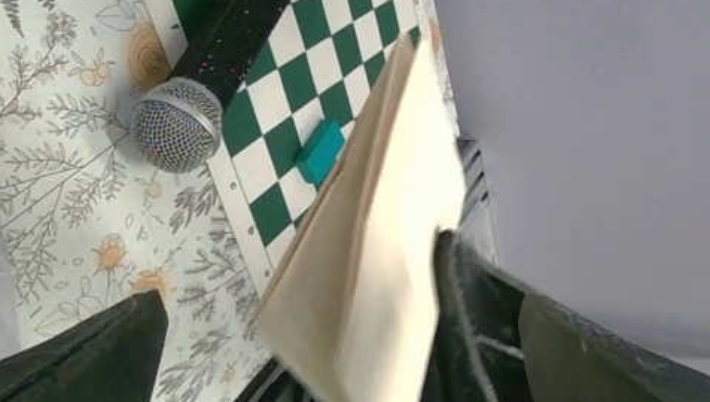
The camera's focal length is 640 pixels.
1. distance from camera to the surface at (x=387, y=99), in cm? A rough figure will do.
Around 15 centimeters.
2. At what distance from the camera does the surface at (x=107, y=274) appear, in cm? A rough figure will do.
Around 36 centimeters.
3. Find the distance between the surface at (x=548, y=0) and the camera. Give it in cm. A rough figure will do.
Around 66 centimeters.
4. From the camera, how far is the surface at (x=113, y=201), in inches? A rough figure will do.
Around 14 inches.
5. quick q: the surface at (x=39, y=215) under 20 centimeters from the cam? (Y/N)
N.
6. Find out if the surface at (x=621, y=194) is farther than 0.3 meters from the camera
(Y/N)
Y.
